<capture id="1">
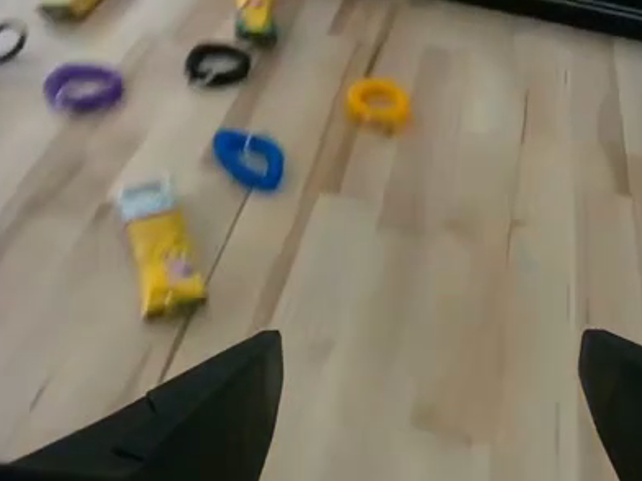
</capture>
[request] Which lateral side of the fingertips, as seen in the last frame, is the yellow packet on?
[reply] left
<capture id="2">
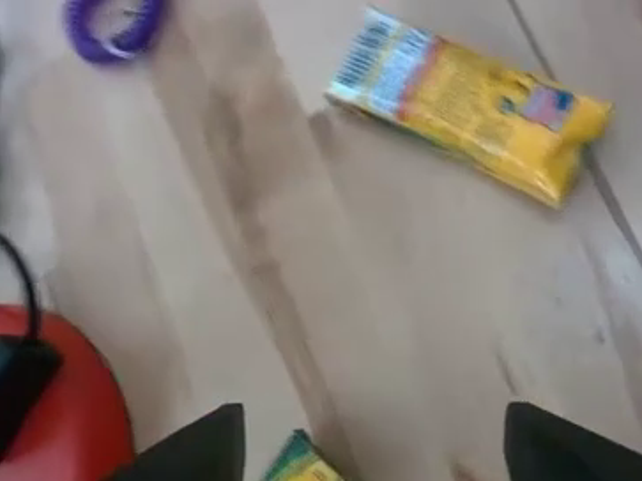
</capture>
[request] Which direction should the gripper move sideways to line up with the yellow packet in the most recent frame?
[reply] right
